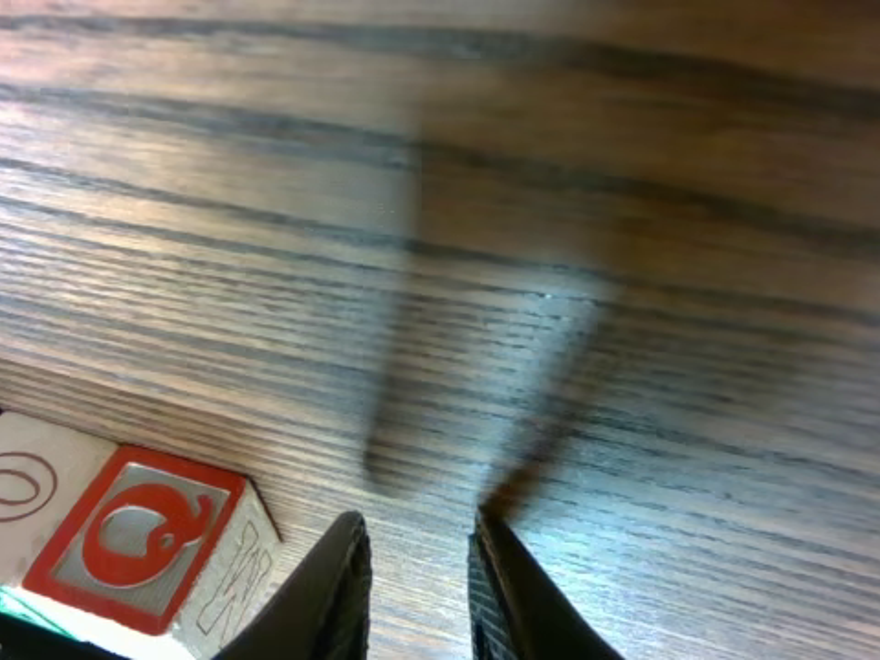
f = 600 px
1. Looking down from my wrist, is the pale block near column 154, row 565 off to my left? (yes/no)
yes
